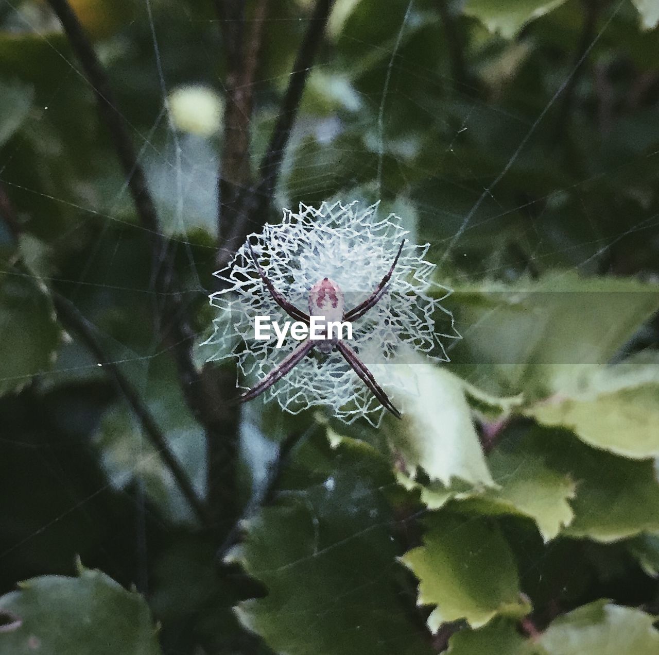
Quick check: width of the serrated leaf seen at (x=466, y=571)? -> approximately 0.020 m
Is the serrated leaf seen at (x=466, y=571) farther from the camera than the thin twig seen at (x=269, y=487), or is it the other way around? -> the thin twig
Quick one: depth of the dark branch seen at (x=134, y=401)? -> approximately 0.173 m
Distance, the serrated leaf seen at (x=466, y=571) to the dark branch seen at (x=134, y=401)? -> approximately 0.073 m
